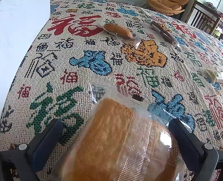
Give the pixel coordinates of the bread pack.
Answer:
(113, 151)

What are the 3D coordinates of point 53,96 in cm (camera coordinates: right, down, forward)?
(-6.5, 0.7, 12.9)

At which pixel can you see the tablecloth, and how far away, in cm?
(93, 66), 16.6 cm

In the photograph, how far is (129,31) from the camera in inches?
8.65

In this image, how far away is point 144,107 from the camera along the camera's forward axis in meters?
0.141

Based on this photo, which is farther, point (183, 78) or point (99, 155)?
point (183, 78)

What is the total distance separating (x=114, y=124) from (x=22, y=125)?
0.095 metres

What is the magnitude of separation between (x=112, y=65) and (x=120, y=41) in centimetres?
6.9

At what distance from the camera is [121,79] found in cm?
16.2

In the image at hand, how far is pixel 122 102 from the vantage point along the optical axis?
5.54 inches

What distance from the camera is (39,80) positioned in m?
0.137

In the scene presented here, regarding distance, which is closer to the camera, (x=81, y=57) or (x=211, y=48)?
(x=81, y=57)

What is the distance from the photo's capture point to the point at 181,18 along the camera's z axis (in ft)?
6.252

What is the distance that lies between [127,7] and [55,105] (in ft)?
1.390

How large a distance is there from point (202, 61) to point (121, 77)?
23.8cm

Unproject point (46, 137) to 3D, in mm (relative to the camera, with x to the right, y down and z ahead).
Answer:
(-45, 33, 74)

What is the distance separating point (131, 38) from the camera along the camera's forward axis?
8.62 inches

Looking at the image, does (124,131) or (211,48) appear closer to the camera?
(124,131)

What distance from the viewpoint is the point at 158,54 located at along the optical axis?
0.217 m
